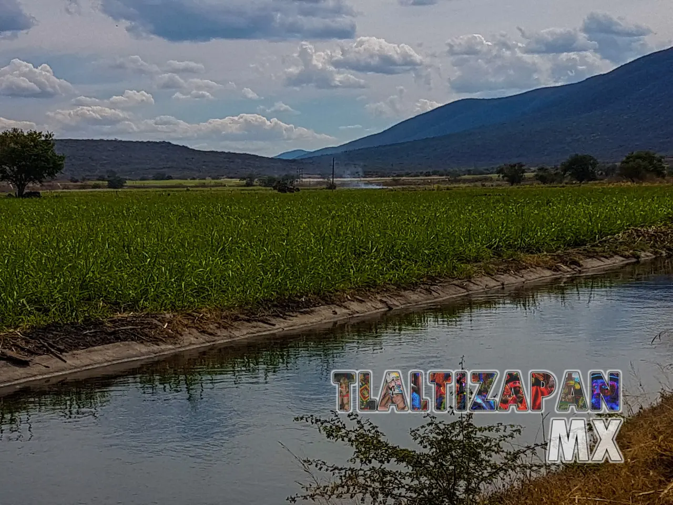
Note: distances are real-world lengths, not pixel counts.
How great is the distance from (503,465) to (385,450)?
936 millimetres

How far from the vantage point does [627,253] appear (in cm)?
2598

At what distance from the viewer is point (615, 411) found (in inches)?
339

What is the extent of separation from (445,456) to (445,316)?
9615mm

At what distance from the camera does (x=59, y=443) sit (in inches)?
376

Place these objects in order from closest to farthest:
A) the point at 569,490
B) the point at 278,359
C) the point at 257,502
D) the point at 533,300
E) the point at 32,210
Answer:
1. the point at 569,490
2. the point at 257,502
3. the point at 278,359
4. the point at 533,300
5. the point at 32,210

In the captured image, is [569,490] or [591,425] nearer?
[569,490]

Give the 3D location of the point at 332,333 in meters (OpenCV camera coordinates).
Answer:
(-0.07, 1.28, 14.97)

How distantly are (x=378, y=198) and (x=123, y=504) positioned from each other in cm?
4081

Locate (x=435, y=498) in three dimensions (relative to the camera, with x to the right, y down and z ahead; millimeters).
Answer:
(731, 1823, 6984)

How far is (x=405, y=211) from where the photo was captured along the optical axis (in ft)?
101

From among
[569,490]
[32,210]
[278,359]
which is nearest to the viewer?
[569,490]

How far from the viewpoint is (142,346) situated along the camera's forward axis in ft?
43.1

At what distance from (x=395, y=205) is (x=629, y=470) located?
3013cm

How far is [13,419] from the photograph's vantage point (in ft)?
34.1

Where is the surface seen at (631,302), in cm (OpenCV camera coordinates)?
(564, 96, 1798)

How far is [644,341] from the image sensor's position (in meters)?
13.8

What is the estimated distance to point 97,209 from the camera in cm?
3447

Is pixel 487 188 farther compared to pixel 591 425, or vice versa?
pixel 487 188

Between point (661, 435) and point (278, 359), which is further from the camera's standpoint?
point (278, 359)

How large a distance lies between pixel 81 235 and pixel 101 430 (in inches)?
457

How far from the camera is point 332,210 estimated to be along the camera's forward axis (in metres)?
32.9

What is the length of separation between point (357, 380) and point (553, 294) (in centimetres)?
908
